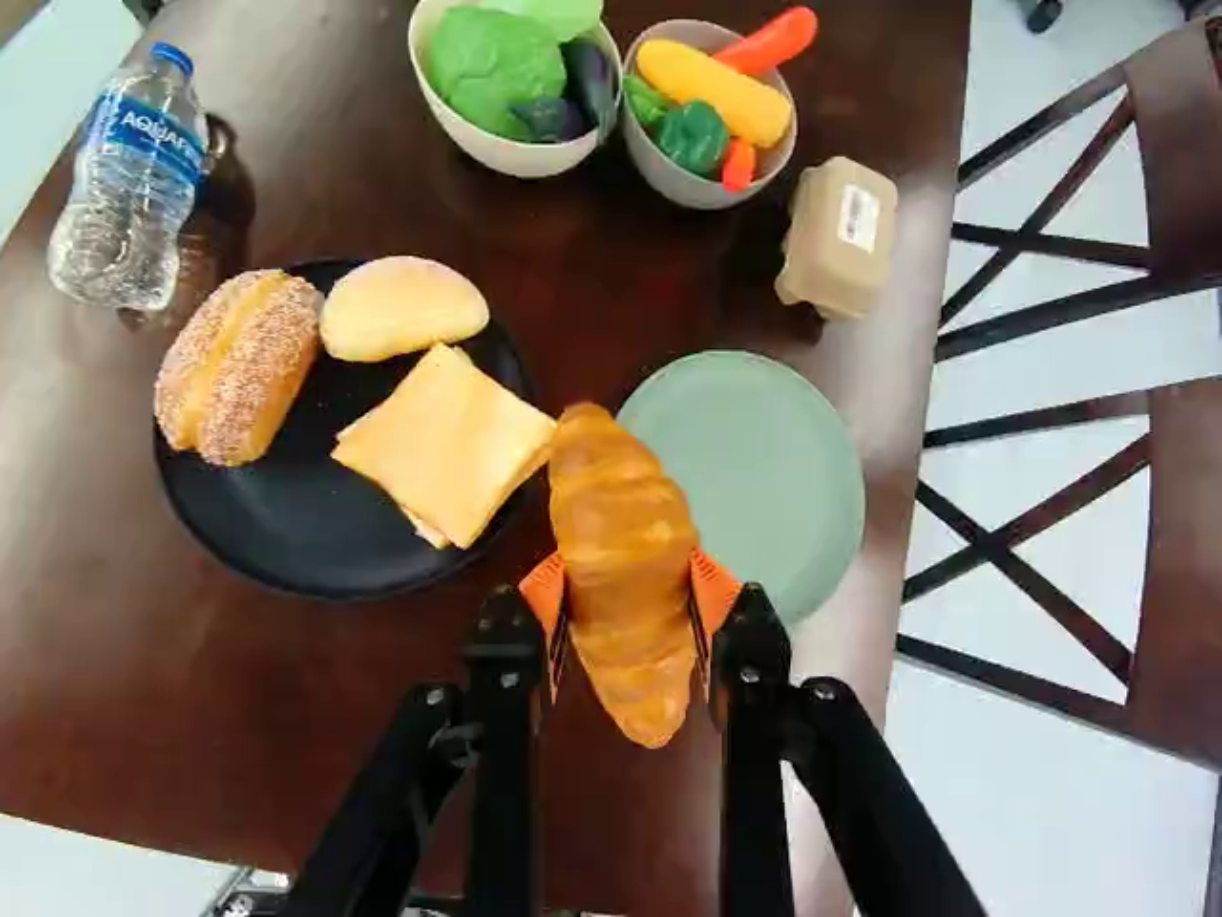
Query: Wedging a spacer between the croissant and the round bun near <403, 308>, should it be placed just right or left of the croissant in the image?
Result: left
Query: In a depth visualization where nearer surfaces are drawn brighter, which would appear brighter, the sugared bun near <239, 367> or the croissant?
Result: the croissant
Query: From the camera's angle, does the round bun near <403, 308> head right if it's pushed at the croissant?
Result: yes
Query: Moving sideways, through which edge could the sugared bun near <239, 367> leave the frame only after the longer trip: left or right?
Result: right
